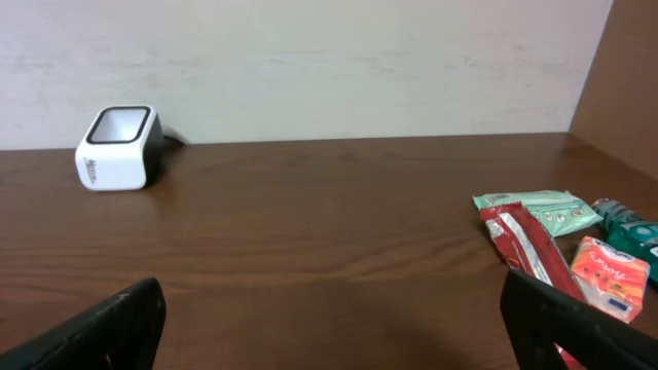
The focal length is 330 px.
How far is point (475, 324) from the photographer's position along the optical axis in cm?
27.5

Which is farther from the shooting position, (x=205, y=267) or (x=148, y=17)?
(x=148, y=17)

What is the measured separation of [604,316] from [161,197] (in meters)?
0.466

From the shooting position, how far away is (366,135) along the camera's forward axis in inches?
24.11

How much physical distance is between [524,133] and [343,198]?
0.420 m

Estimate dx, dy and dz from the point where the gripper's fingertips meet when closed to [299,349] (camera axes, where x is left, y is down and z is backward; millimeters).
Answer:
(20, 95, -164)

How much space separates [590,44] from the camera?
0.559 meters

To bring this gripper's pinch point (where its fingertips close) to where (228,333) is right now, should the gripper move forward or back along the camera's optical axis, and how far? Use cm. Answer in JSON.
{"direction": "forward", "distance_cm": 17.7}

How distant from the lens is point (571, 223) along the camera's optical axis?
1.195ft

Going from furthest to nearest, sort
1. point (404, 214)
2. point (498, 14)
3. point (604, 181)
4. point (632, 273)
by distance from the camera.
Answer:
point (498, 14), point (604, 181), point (404, 214), point (632, 273)

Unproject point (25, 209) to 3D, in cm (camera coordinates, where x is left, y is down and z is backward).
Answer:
(38.6, 3.3, -42.4)

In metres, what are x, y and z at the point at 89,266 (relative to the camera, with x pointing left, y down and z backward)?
(0.240, 0.085, -0.336)

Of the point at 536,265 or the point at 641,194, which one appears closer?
the point at 536,265

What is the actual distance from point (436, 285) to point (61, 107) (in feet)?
2.079

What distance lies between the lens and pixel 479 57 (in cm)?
55.7

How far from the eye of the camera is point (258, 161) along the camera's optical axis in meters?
0.535

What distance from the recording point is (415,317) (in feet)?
0.926

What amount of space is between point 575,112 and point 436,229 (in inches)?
17.77

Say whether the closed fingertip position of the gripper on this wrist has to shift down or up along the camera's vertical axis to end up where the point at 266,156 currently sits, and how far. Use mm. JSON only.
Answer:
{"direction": "up", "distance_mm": 79}

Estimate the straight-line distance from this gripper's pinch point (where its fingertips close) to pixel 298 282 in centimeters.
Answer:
23.2

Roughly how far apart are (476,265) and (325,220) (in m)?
0.170

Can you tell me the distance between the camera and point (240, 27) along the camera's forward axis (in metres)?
0.510

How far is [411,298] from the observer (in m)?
0.300

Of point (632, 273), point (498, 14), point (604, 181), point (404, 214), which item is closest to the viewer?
point (632, 273)

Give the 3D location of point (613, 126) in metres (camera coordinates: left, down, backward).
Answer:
(-0.475, -0.094, -0.546)

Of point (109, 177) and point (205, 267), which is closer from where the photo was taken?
point (205, 267)

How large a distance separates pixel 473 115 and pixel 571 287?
0.407 metres
